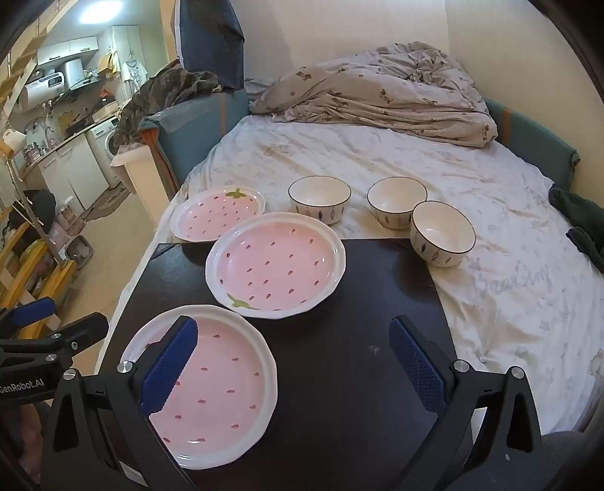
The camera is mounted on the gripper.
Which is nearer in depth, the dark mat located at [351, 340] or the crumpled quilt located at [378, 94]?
dark mat
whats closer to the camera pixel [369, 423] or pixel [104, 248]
pixel [369, 423]
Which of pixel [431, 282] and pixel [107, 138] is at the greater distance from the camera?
pixel [107, 138]
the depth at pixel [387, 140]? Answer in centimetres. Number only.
69.5
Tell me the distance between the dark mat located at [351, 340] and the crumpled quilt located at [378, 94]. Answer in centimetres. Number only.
102.5
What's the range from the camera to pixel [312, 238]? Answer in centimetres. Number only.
37.3
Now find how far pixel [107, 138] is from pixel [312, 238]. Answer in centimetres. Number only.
280.7
